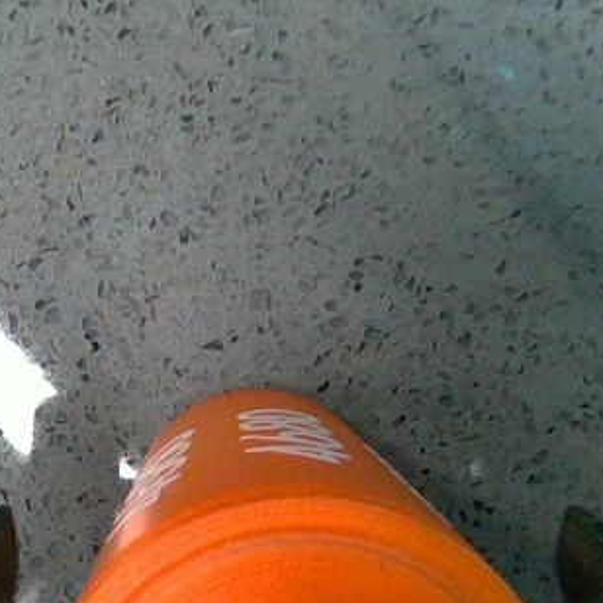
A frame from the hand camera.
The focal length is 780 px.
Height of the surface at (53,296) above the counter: 0.0 cm
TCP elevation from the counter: 4.2 cm
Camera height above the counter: 14.1 cm
